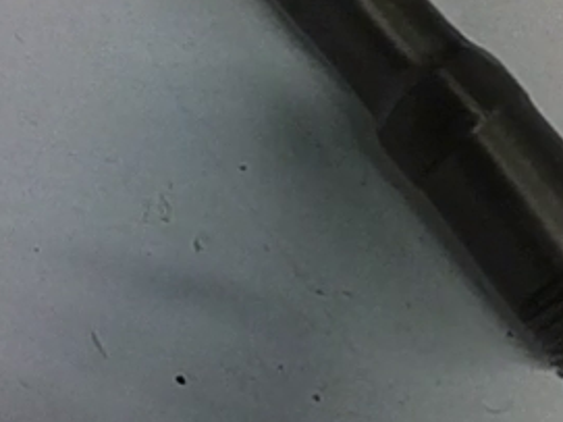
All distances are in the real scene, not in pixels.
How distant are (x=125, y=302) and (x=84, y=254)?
0.043 feet

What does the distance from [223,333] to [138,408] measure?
0.080ft

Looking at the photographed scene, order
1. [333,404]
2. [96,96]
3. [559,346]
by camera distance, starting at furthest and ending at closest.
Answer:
[96,96]
[333,404]
[559,346]

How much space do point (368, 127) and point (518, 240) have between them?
3.3 cm

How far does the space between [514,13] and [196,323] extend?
7.2 centimetres

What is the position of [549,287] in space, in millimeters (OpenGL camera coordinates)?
(32, -9, -81)

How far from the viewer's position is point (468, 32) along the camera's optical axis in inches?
3.97

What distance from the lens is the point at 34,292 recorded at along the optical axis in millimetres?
137

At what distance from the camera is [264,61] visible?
0.12 m

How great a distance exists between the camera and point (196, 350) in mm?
120

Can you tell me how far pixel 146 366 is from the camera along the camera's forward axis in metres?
0.12

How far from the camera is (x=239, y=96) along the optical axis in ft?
0.38

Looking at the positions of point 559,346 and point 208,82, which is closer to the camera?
point 559,346

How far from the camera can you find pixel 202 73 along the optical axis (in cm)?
12.0

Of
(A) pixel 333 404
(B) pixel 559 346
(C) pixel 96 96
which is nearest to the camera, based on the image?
(B) pixel 559 346

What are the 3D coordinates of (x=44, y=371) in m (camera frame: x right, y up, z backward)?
(-0.048, -0.032, -0.136)

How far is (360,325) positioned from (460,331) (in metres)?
0.02

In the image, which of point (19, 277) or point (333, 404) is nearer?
point (333, 404)

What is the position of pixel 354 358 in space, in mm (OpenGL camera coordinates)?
(11, -23, -108)

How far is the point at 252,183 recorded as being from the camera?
11.6 centimetres

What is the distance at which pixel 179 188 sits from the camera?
122 millimetres

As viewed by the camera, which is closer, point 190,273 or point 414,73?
point 414,73
